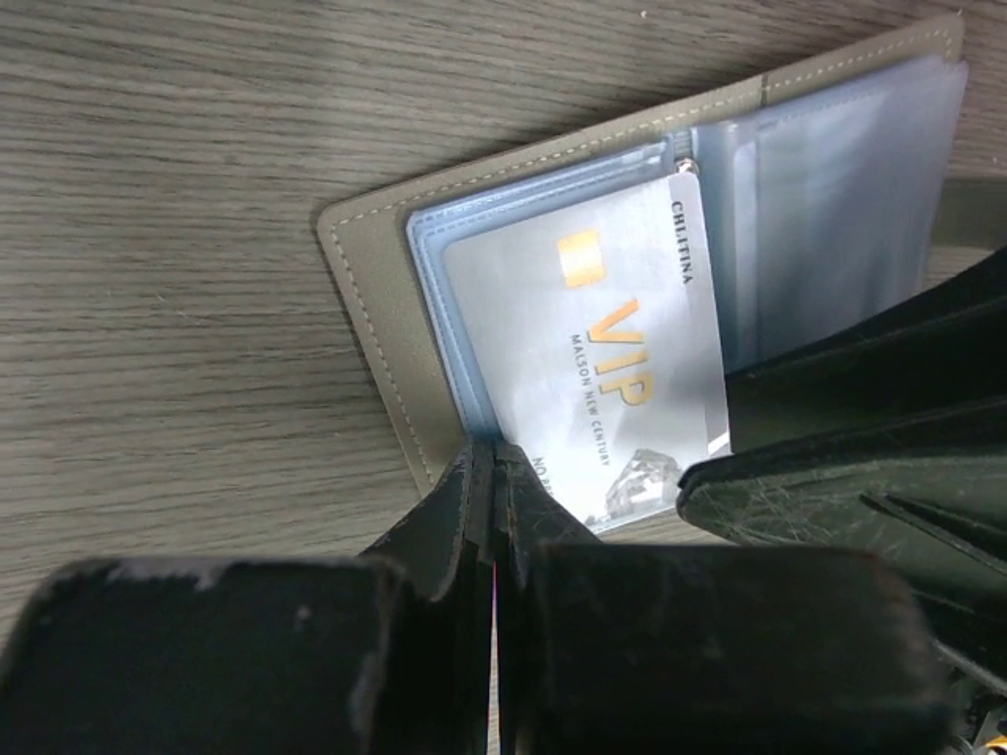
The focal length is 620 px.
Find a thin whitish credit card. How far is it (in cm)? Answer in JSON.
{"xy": [586, 299], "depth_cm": 13.7}
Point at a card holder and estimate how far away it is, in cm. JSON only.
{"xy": [362, 232], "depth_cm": 12.6}
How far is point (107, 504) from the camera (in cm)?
12.4
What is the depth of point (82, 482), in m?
0.120
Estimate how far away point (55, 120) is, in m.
0.100
